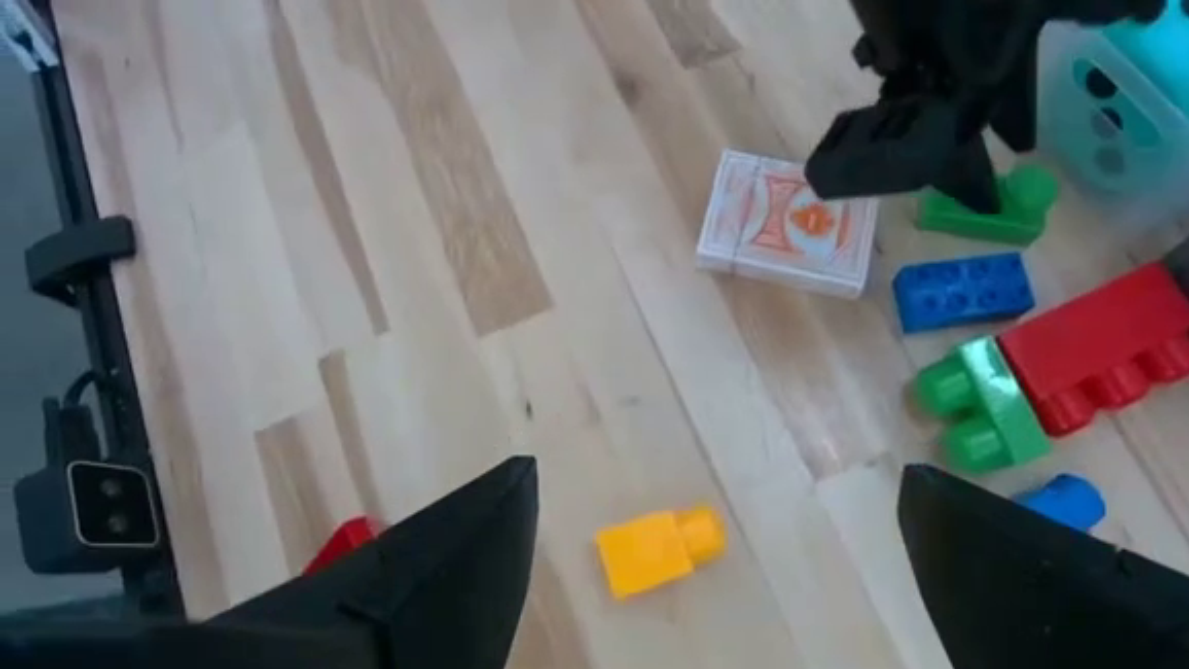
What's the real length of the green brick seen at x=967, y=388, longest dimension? 59 millimetres
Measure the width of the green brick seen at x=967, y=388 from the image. 38 millimetres
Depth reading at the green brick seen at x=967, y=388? 329 millimetres
